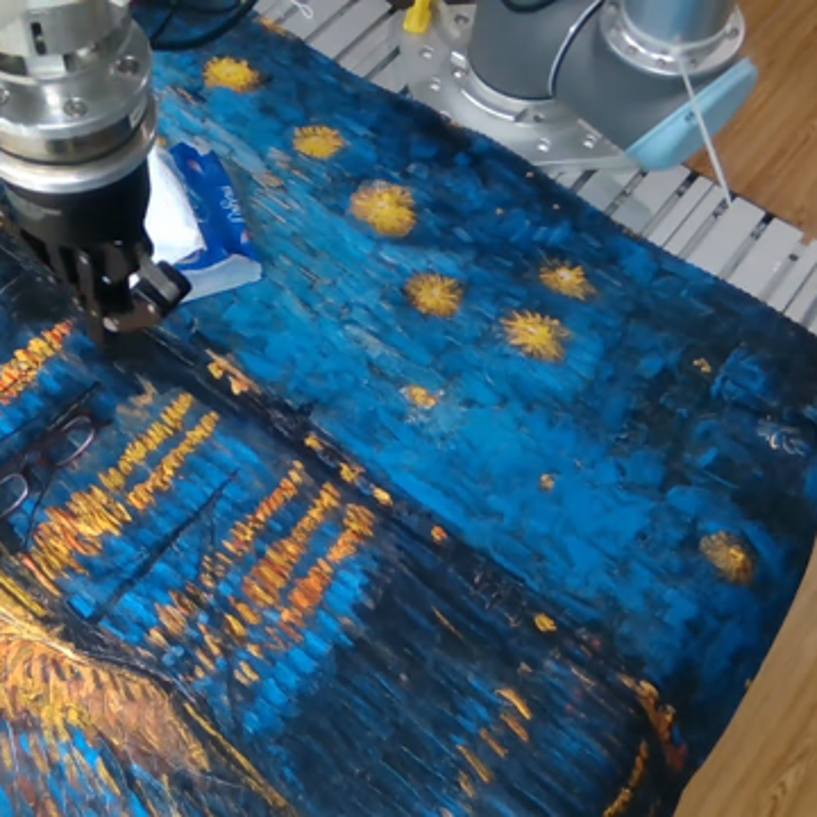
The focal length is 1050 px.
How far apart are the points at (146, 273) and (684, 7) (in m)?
0.483
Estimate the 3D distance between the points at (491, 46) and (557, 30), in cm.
7.7
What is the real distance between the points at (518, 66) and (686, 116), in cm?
17.5
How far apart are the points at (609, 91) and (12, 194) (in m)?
0.562
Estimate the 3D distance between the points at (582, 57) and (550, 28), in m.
0.040
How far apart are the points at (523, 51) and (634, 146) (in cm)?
13.4
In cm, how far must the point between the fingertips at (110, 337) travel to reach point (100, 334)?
2.1
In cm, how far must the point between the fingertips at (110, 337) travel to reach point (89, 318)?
3.0
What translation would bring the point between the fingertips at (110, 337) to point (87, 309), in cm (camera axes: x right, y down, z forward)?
-0.7, -1.4, -3.4
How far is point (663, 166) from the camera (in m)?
0.901
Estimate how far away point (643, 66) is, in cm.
83.2
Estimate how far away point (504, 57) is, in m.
0.959
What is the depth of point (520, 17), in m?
0.916
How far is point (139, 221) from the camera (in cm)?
53.7
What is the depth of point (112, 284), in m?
0.590
